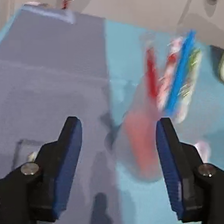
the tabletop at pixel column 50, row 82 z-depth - 29.5 centimetres
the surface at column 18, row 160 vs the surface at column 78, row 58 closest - The surface at column 18, row 160
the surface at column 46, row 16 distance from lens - 40.4 centimetres
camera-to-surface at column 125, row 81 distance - 33.8 centimetres
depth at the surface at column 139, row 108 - 19.6 centimetres
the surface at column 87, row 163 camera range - 23.5 centimetres
